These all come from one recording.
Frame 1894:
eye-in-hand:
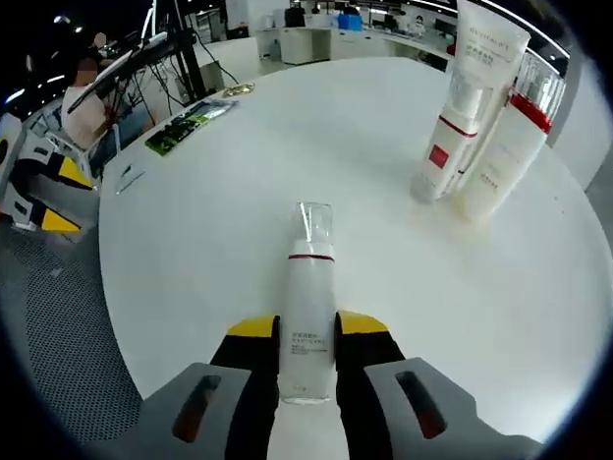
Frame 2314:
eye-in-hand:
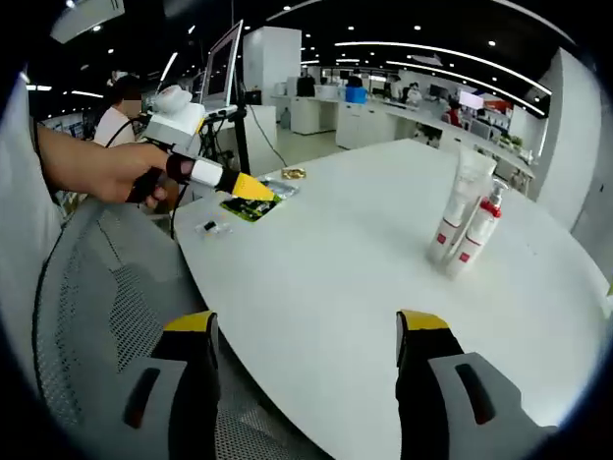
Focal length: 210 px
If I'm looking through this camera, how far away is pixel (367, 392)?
About 16.0 cm.
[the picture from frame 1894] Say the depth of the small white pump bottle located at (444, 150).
About 11.9 cm.
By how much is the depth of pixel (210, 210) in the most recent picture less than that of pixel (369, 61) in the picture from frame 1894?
7.8 cm.
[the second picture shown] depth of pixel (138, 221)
About 24.4 cm.
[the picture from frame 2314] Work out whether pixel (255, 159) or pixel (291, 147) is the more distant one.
Pixel (291, 147).
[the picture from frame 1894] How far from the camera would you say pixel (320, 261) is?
About 11.6 cm.
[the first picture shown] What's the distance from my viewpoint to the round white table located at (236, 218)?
About 17.0 cm.
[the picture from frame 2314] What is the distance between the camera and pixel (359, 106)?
About 243.4 cm.
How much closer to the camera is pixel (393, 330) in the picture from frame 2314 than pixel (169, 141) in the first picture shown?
3.4 cm.
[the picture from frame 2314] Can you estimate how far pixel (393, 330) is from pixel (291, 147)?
About 310.7 cm.
